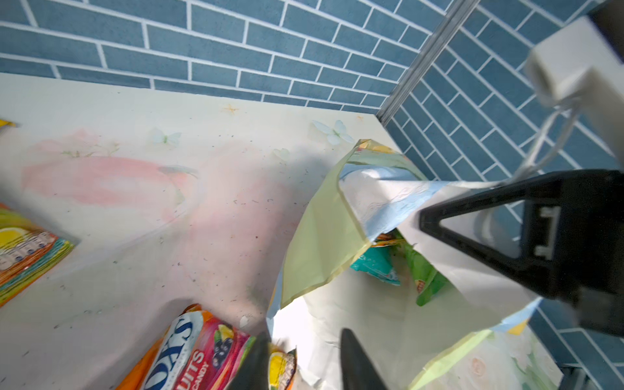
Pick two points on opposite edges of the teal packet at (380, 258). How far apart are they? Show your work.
Actual span ~ 4.8 cm
Endpoints: (374, 276), (386, 245)
Span in the image = sqrt((386 - 374)**2 + (276 - 245)**2) = 33 px
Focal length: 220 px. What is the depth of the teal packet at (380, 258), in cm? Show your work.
Distance from the camera = focal length * actual span / span in the image = 220 * 4.8 / 33 = 32.0 cm
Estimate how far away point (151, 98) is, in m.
0.377
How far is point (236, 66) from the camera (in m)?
0.433
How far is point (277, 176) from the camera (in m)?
0.398
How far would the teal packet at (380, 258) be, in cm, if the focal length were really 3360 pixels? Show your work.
Distance from the camera = focal length * actual span / span in the image = 3360 * 4.8 / 33 = 488.7 cm
